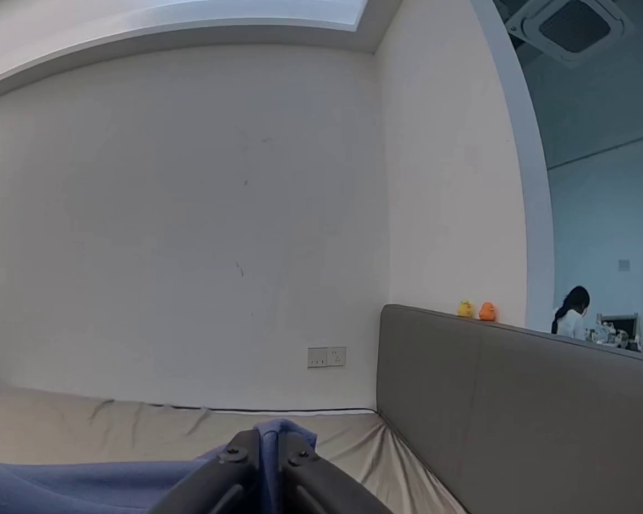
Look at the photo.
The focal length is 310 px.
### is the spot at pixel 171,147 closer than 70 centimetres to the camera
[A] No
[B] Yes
[A] No

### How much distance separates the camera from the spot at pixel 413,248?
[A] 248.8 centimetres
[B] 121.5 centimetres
[B] 121.5 centimetres

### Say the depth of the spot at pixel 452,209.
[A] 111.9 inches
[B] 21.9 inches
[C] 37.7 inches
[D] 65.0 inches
[C] 37.7 inches

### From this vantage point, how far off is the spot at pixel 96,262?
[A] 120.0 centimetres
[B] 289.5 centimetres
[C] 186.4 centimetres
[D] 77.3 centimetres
[A] 120.0 centimetres

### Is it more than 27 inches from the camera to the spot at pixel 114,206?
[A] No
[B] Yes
[B] Yes

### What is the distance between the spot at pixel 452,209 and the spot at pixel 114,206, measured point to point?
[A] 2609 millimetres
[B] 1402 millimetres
[B] 1402 millimetres

